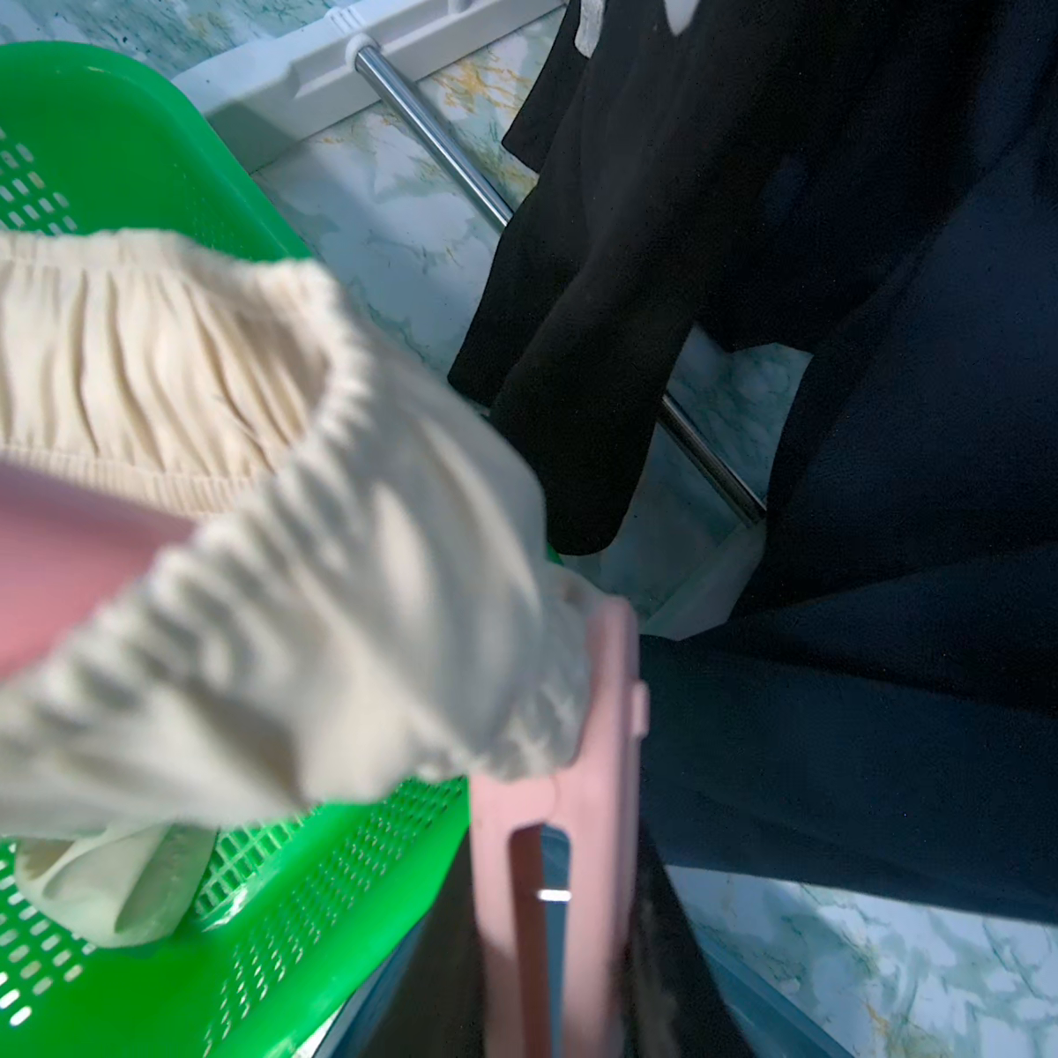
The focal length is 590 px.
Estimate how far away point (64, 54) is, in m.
0.263
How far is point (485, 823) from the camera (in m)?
0.072
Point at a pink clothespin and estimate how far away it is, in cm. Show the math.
Position in the image: (582, 799)
Opposite edges: (471, 822), (635, 835)
Size in the image = √((635 − 471)² + (835 − 822)²) = 165 px
Actual size ≈ 2.0 cm
Depth = focal length × actual size / size in the image = 590 × 2.0 / 165 = 7.2 cm
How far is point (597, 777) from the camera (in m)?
0.072
